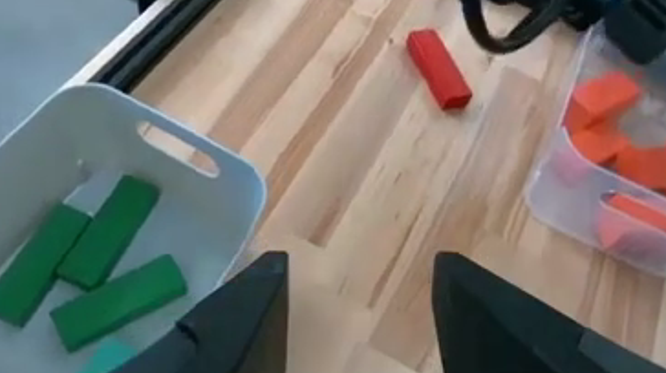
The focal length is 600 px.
Are both of these false from the camera's view: 'the orange-coral cube block at (608, 94) is left of the gripper' and 'the gripper is right of the orange-coral cube block at (608, 94)'?

yes

Because of the red block at (449, 88), which side of the frame is the risky lane, left or right?

right

If the picture loses rows of pixels from its top, does the red block at (449, 88) outlast the green block at (90, 317)?

no

If the photo were rotated 180 degrees, would the red block at (449, 88) be to the right or left of the orange-coral cube block at (608, 94)?

right

To move the green block at (90, 317) off the picture by the shortest route, should it be slid right or left?

left

